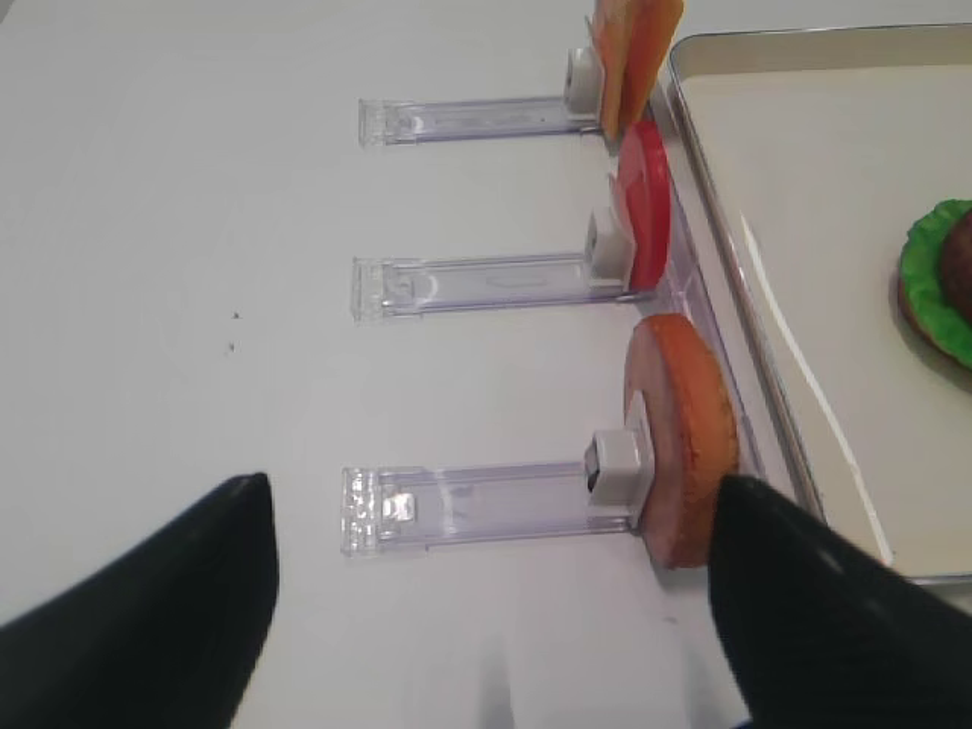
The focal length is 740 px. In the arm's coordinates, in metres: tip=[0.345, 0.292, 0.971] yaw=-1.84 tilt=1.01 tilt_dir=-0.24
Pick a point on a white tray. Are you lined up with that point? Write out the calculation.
White tray: at (828, 137)
Where the gripper would land, going straight down: (514, 719)
Error right in the image ≈ 0.206 m
Error up in the image ≈ 0.324 m
Image right, in the arm's axes = (cos(yaw), sin(yaw)) = (cos(-1.84), sin(-1.84)) = (-0.266, -0.964)
Image up, in the arm's axes = (-sin(yaw), cos(yaw)) = (0.964, -0.266)
Move = error right · image right + error up · image up = 0.206 · (-0.266, -0.964) + 0.324 · (0.964, -0.266) = (0.258, -0.285) m
New position = tip + move = (0.345, 0.292) + (0.258, -0.285) = (0.603, 0.007) m
Distance to move = √(0.258² + (-0.285)²) = 0.384 m
Lined up (within 0.02 m)? 0.384 ≥ 0.02, so no
